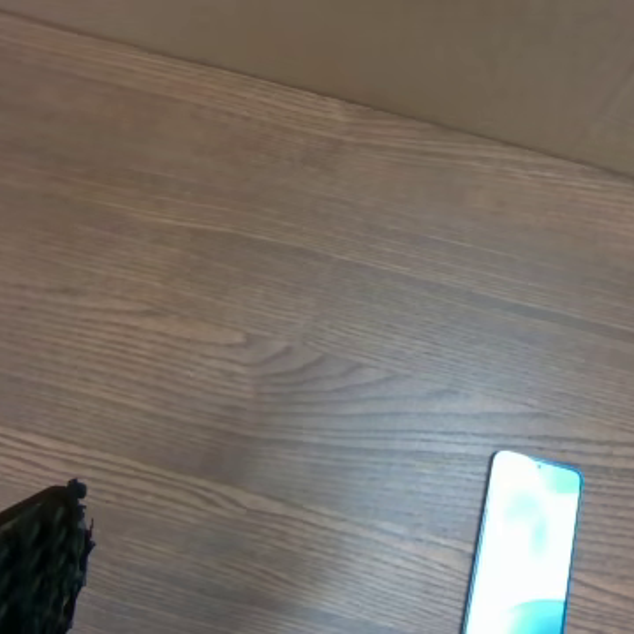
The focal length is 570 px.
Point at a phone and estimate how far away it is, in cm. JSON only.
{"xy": [529, 520], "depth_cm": 45.6}
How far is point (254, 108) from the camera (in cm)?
55.8
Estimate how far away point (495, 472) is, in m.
0.466
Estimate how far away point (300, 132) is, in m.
0.554
